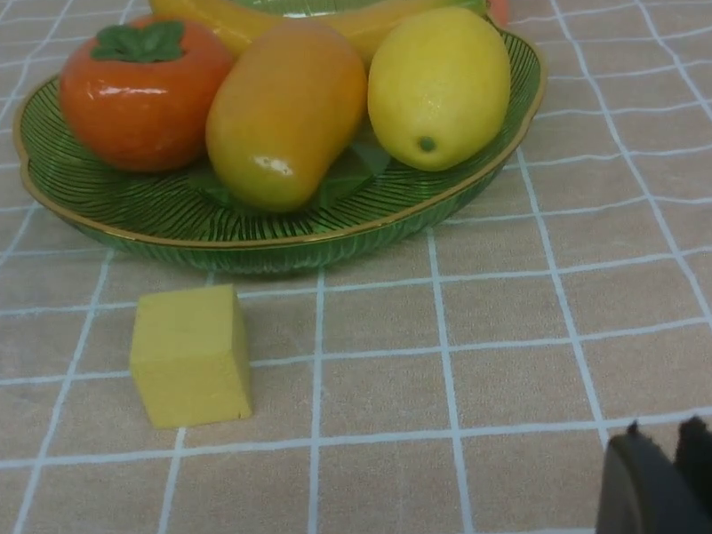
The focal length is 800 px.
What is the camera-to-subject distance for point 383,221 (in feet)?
1.02

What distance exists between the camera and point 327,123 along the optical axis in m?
0.36

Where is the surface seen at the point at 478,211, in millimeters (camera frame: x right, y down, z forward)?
(56, -25, 371)

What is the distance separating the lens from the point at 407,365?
30.2 cm

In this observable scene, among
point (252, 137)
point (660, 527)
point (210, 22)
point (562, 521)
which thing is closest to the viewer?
point (660, 527)

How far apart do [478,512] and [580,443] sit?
0.144ft

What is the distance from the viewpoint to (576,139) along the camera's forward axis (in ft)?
1.34

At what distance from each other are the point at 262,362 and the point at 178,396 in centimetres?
4.3

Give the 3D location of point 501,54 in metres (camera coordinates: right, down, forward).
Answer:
(0.067, -0.097, 0.375)

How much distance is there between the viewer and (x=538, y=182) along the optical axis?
38.5 centimetres

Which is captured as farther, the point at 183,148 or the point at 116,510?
the point at 183,148

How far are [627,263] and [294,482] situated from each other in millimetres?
166

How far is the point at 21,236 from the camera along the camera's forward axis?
0.39m

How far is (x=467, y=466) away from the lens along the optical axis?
0.27 meters

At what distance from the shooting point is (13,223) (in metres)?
0.40

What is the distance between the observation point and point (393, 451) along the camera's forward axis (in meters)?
0.27

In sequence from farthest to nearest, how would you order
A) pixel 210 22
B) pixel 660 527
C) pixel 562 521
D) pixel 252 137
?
pixel 210 22 → pixel 252 137 → pixel 562 521 → pixel 660 527

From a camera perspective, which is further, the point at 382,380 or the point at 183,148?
the point at 183,148

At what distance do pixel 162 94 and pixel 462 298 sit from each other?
16.5 centimetres

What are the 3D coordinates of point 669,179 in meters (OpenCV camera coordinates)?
(0.144, -0.040, 0.376)

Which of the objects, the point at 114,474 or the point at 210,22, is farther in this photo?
the point at 210,22

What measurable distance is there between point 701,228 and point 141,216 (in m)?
0.25
